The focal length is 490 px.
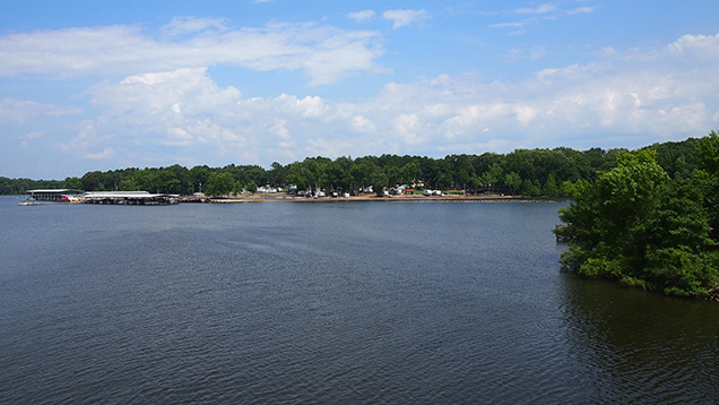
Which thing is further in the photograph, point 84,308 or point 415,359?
point 84,308

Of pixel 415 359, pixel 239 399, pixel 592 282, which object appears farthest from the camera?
pixel 592 282

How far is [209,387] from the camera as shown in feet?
69.4

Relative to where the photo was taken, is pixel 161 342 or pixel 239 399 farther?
pixel 161 342

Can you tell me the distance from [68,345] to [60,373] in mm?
3691

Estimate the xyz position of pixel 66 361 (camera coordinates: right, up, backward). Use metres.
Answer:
(-14.04, -7.60, -23.61)

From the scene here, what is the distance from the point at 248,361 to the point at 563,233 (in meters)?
33.2

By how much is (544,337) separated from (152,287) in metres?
28.1

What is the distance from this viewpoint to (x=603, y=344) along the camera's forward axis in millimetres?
26109

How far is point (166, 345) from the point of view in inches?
1014

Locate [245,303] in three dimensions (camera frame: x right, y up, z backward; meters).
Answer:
(-7.67, -6.83, -33.31)

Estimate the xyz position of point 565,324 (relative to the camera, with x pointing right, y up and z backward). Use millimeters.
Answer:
(12204, -7189, -29188)

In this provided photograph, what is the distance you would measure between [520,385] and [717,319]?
53.7ft

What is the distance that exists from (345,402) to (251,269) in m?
26.5

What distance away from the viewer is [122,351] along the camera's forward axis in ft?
81.9

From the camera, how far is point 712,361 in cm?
2369

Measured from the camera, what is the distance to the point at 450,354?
80.6 ft

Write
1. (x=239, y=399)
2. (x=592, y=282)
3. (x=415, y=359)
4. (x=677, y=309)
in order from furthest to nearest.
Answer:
1. (x=592, y=282)
2. (x=677, y=309)
3. (x=415, y=359)
4. (x=239, y=399)

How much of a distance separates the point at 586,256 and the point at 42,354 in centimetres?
3774

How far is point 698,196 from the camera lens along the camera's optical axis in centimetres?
3506

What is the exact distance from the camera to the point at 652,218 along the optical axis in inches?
1419

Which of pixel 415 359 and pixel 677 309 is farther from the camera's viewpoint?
pixel 677 309

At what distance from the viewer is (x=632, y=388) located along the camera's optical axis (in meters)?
21.2
